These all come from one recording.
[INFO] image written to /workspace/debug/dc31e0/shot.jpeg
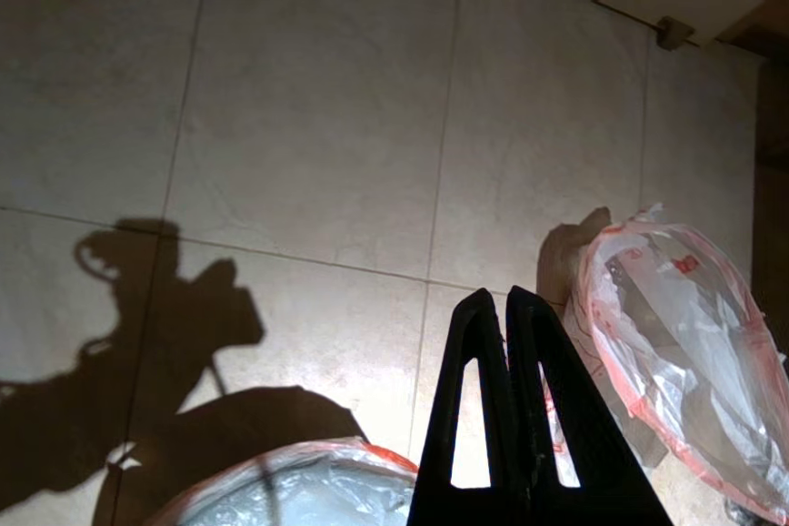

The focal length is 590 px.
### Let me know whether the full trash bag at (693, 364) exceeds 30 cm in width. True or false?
false

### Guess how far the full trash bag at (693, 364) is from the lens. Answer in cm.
roughly 61.7 cm

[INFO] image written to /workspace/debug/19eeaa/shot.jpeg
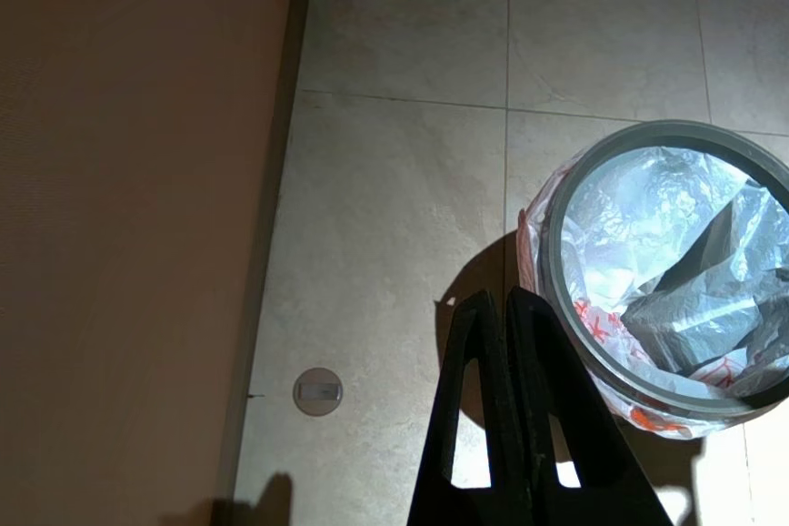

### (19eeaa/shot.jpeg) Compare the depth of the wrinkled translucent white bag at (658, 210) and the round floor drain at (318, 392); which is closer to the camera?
the wrinkled translucent white bag

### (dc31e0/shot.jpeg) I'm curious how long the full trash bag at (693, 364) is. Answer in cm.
roughly 34.9 cm

